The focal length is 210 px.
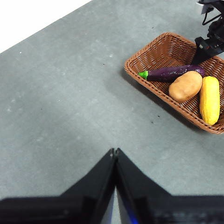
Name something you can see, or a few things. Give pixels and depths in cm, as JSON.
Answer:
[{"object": "grey table", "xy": [55, 102], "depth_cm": 58.8}, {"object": "tan potato", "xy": [185, 86], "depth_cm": 49.5}, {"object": "white floor", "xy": [9, 23], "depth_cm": 67.2}, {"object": "yellow corn", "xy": [210, 99], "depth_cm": 48.9}, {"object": "purple eggplant", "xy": [172, 72], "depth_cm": 54.5}]

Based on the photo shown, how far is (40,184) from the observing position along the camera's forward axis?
46.8 cm

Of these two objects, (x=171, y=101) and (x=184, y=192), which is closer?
(x=184, y=192)

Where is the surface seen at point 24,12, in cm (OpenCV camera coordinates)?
(-27.9, -32.1, 68.7)

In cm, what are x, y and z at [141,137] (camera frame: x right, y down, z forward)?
(7.1, 6.1, 50.8)

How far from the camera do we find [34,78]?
64.4 cm

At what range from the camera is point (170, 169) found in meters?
0.464

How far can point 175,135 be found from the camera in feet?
1.657

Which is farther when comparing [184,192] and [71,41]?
[71,41]

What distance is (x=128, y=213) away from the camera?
8.5cm

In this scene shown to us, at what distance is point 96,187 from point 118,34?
2.319ft

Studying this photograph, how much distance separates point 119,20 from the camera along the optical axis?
77.1cm

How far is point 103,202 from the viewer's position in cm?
8.9

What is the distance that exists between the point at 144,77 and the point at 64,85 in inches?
9.12

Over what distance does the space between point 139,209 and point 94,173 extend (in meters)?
0.035

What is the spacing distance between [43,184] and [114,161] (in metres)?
0.410

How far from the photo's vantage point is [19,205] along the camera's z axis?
0.054 meters

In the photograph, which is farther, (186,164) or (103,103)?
(103,103)
